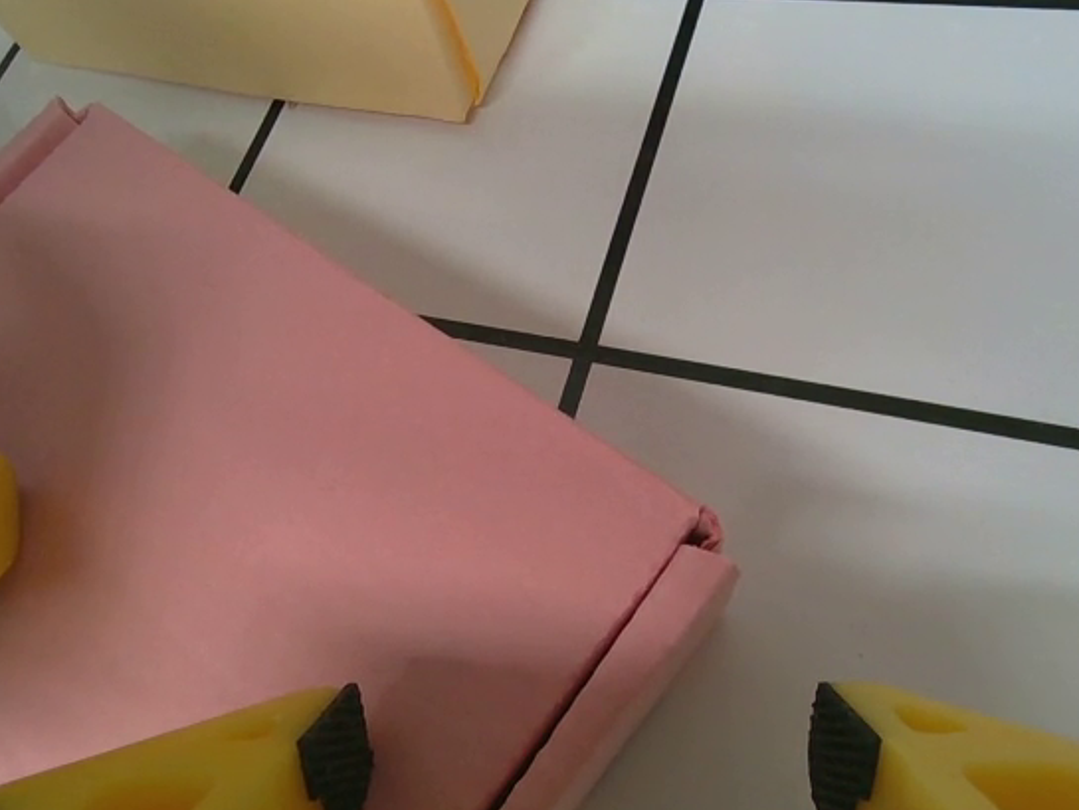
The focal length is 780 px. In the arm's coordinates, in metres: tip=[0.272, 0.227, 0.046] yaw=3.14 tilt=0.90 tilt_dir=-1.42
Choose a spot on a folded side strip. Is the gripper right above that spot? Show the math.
Folded side strip: at (620, 702)
Where the gripper would land: (592, 731)
Offset right in the picture ≈ 0.004 m
Offset up in the picture ≈ 0.004 m
Picture right, in the arm's axes = (cos(yaw), sin(yaw)) = (cos(3.14), sin(3.14)) = (-1.000, 0.002)
Picture up, in the arm's axes = (-sin(yaw), cos(yaw)) = (-0.002, -1.000)
Move = offset right · picture right + offset up · picture up = 0.004 · (-1.000, 0.002) + 0.004 · (-0.002, -1.000) = (-0.004, -0.004) m
Goal = tip + move = (0.272, 0.227) + (-0.004, -0.004) = (0.268, 0.223) m
Distance to move = √((-0.004)² + (-0.004)²) = 0.006 m
Lined up (within 0.02 m)? 0.006 < 0.02, so yes
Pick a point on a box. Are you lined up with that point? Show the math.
Box: at (274, 472)
Where the gripper would land: (592, 731)
Offset right in the picture ≈ -0.047 m
Offset up in the picture ≈ 0.038 m
Picture right, in the arm's axes = (cos(yaw), sin(yaw)) = (cos(3.14), sin(3.14)) = (-1.000, 0.002)
Picture up, in the arm's axes = (-sin(yaw), cos(yaw)) = (-0.002, -1.000)
Move = offset right · picture right + offset up · picture up = -0.047 · (-1.000, 0.002) + 0.038 · (-0.002, -1.000) = (0.047, -0.038) m
Goal = tip + move = (0.272, 0.227) + (0.047, -0.038) = (0.319, 0.189) m
Distance to move = √(0.047² + (-0.038)²) = 0.060 m
Lined up (within 0.02 m)? 0.060 ≥ 0.02, so no
